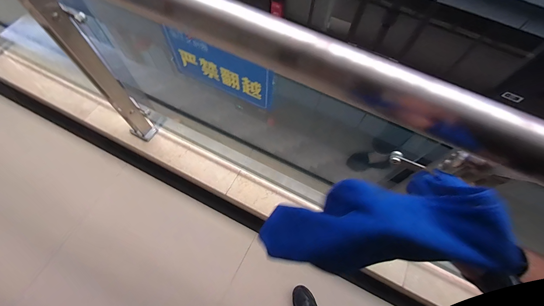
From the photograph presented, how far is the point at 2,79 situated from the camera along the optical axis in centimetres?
150.5

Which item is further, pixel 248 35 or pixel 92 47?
pixel 92 47

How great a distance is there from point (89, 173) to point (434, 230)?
5.111ft

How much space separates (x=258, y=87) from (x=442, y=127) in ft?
1.38

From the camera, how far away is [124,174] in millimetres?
1363

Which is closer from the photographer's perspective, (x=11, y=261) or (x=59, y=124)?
(x=11, y=261)

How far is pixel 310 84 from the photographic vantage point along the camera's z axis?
340 mm

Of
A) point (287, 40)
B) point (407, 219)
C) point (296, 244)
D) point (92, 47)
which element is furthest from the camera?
point (92, 47)

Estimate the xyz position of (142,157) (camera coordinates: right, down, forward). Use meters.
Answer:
(-0.707, 0.027, 1.416)

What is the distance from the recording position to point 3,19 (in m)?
1.71

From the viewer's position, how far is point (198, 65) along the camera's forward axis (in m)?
0.67

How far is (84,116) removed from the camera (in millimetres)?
1397

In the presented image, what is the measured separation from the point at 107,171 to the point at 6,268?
61.3 cm

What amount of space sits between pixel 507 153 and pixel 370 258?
0.639ft

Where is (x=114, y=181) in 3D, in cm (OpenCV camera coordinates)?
(-80.7, 14.8, 133.6)

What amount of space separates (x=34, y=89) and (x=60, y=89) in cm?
14.7

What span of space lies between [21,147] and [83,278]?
0.79 metres

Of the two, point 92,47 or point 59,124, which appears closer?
point 92,47

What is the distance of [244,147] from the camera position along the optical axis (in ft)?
4.34

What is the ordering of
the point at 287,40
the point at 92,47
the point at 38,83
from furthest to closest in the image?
the point at 38,83, the point at 92,47, the point at 287,40

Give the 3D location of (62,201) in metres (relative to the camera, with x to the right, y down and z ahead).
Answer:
(-1.023, 0.236, 1.268)

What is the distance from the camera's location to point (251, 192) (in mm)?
1253

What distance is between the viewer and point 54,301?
1112 millimetres
